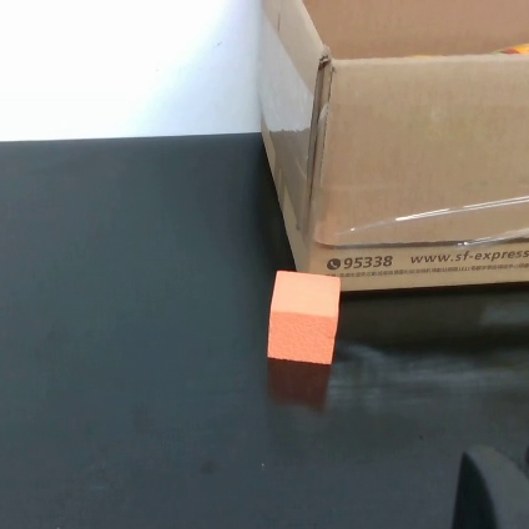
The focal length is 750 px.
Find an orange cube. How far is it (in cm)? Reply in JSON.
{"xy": [305, 315], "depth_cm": 41.4}
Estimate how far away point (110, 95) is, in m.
0.61
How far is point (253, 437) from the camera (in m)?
0.39
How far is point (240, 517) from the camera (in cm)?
35.4
